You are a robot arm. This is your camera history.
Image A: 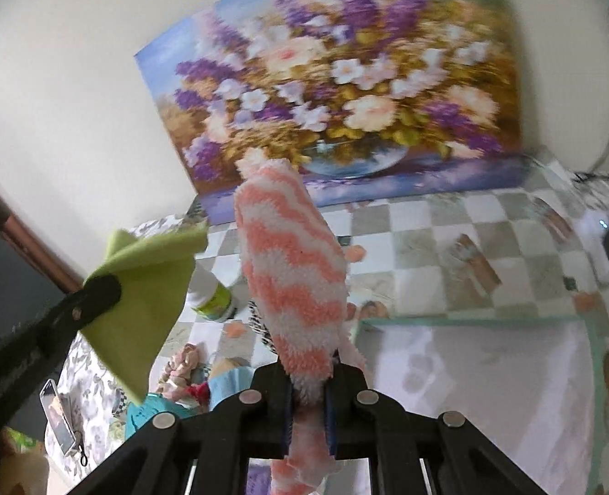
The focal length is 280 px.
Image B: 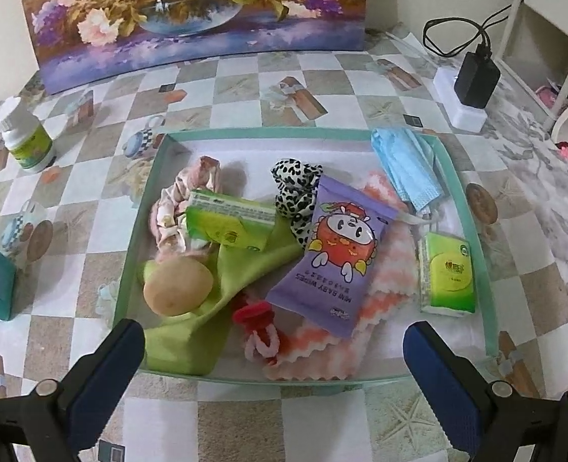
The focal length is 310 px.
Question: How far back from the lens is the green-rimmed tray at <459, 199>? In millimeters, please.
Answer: 264

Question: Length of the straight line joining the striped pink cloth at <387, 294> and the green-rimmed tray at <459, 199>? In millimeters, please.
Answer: 129

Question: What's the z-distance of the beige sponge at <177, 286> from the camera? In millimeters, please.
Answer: 205

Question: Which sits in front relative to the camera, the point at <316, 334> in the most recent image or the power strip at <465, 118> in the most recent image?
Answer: point at <316, 334> in the most recent image

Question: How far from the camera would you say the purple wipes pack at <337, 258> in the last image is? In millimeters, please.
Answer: 204

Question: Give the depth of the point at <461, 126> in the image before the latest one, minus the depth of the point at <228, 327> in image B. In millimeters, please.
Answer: 127

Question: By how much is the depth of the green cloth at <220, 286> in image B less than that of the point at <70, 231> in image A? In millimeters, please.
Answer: 670

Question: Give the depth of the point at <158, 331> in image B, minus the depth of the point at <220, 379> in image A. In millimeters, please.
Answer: -97

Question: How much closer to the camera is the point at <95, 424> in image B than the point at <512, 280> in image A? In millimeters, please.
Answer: 222

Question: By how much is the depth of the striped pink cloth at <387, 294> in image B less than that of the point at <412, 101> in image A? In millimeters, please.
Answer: 130

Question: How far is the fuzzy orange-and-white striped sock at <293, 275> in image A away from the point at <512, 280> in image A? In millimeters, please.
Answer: 333

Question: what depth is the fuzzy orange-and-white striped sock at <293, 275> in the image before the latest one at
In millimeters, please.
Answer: 88

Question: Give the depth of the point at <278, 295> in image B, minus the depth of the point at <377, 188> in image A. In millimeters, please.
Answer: -242

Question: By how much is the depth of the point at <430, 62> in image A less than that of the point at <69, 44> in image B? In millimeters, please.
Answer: 74

